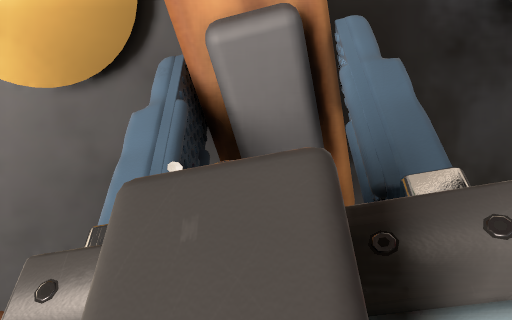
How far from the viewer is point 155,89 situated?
0.448 feet

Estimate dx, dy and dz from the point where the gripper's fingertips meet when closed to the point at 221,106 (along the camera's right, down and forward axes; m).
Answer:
(-0.016, 0.015, -0.008)

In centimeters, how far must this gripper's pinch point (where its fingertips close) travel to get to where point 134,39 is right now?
8.4

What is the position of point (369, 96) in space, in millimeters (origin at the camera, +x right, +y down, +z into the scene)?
(30, -17, 109)

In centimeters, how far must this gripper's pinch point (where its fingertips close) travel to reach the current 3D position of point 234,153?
3.3

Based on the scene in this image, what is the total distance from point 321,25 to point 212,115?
48 millimetres

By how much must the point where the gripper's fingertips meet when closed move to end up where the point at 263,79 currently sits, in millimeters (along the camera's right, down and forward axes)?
(-1, 8, -24)

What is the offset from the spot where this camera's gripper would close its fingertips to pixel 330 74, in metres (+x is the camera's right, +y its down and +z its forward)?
(0.022, 0.004, -0.012)

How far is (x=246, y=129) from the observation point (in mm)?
140

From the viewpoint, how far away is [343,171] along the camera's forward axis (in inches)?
6.51

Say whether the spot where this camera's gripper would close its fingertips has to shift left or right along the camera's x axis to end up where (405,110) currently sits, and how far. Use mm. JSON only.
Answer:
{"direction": "right", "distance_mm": 33}

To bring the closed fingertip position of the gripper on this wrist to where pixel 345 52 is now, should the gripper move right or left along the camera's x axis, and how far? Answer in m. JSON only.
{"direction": "right", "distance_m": 0.023}

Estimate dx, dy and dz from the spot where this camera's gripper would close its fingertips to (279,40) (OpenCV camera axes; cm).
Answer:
(0.3, -0.2, -3.0)

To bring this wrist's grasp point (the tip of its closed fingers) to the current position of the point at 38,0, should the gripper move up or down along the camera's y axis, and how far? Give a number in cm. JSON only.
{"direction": "up", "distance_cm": 3.6}

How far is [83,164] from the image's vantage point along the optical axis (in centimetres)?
21.8

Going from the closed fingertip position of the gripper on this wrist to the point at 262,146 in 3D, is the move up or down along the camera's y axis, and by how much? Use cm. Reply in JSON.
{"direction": "down", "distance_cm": 2.9}

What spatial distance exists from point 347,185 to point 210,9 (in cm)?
8.7

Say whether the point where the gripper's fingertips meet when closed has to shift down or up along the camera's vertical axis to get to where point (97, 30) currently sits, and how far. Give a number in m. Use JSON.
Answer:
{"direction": "up", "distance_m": 0.026}

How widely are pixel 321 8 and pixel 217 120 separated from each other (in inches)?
2.01

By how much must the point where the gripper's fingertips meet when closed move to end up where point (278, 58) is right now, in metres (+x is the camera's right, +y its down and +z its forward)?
(0.003, 0.002, -0.027)
